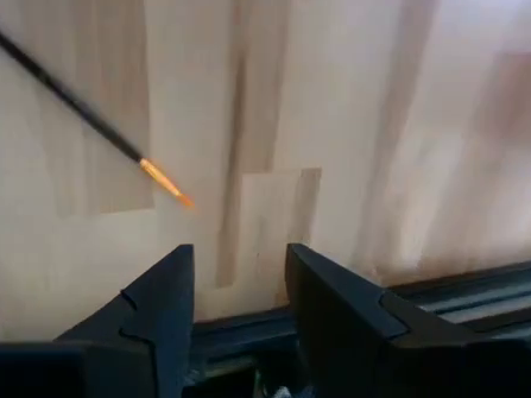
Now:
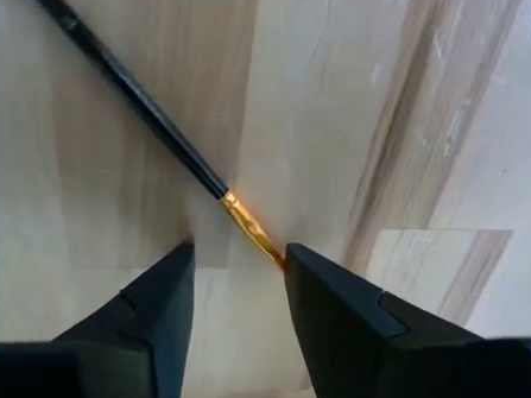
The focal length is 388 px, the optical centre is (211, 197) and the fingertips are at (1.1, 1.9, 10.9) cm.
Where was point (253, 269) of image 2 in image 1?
[170, 207]
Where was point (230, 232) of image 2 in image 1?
[153, 185]
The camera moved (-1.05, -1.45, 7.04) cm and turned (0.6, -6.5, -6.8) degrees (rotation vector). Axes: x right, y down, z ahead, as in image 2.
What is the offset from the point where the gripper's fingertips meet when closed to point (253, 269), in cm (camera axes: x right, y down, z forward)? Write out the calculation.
In image 1: (170, 207)
Lens distortion: small
With the camera's turn undone = (170, 207) rotated by (-0.6, 6.5, 6.8) degrees = (213, 209)
Parallax in y = 209 - 269 = -60 px
Pixels from centre = 209 - 197 = 12 px
Depth = (focal length * move down - pixels from centre * move ahead) / parallax = (388 * (-1.45) - 12 * 7.04) / (-60) = (-562.6 - 84.48) / (-60) = -647.08 / (-60) = 10.8 cm
Right of the camera = (x - centre x) * depth / focal length = (253 - 211) * 10.8 / 388 = 1.2 cm
Down from the camera = (y - centre y) * depth / focal length = (269 - 197) * 10.8 / 388 = 2.0 cm
From the fingertips = (right, down, depth) - fingertips = (1.2, 2.0, 10.8) - (1.1, 1.9, 10.9) = (0.1, 0.1, -0.1) cm
Between the fingers? yes
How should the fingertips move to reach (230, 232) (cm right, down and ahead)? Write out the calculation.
In image 1: (153, 185)
Lens distortion: small
With the camera's turn undone = (153, 185) rotated by (-0.6, 6.5, 6.8) degrees = (199, 185)
Parallax in y = 185 - 232 = -47 px
Pixels from centre = 185 - 197 = -12 px
Depth = (focal length * move down - pixels from centre * move ahead) / parallax = (388 * (-1.45) - (-12) * 7.04) / (-47) = (-562.6 - (-84.48)) / (-47) = -478.12 / (-47) = 10.2 cm
Right of the camera = (x - centre x) * depth / focal length = (230 - 211) * 10.2 / 388 = 0.5 cm
Down from the camera = (y - centre y) * depth / focal length = (232 - 197) * 10.2 / 388 = 0.9 cm
From the fingertips = (right, down, depth) - fingertips = (0.5, 0.9, 10.2) - (1.1, 1.9, 10.9) = (-0.6, -1.0, -0.7) cm
Between the fingers? maybe
